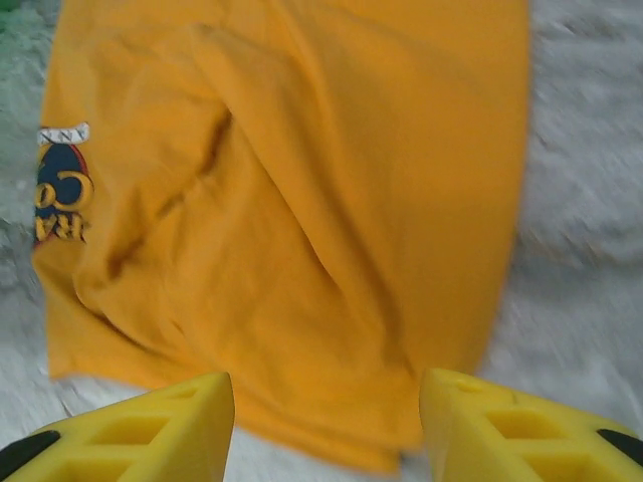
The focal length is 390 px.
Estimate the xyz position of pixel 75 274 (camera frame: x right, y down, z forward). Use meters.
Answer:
(-0.176, 0.024, 0.278)

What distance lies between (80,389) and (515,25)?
15.81 inches

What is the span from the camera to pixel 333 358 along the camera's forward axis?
0.215m

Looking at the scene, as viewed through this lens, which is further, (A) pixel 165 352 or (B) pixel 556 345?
(A) pixel 165 352

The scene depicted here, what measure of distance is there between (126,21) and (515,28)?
37.3 cm

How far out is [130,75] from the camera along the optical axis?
353mm

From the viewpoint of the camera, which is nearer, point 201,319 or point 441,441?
point 441,441

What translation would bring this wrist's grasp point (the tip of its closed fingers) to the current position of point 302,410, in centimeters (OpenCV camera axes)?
(-1.2, 5.5, 11.7)

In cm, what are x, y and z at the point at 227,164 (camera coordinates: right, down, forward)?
(-6.8, -5.5, 27.8)

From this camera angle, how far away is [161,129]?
30.4cm

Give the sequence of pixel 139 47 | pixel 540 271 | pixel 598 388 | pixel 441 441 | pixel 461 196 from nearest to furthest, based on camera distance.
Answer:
pixel 441 441
pixel 598 388
pixel 540 271
pixel 461 196
pixel 139 47

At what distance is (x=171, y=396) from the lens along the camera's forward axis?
0.078 metres

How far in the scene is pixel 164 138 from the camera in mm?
299

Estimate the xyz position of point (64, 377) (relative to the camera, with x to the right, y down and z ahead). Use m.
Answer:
(-0.183, 0.096, 0.276)

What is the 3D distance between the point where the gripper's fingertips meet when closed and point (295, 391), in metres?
0.130

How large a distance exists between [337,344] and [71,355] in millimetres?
190

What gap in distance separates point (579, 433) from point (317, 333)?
16.7 centimetres

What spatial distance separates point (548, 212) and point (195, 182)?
0.757 feet

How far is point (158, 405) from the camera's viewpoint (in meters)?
0.074

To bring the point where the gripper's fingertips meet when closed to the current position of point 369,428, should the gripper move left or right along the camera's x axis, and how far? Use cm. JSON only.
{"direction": "right", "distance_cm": 2.2}

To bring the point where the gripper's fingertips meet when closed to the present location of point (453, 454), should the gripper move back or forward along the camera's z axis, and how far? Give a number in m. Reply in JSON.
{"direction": "back", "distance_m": 0.021}

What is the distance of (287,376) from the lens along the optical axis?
216 millimetres

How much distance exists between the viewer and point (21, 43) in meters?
0.462

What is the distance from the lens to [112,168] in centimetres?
30.6

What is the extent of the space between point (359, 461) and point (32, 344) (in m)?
0.263

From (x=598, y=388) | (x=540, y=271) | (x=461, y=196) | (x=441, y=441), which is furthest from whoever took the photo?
(x=461, y=196)
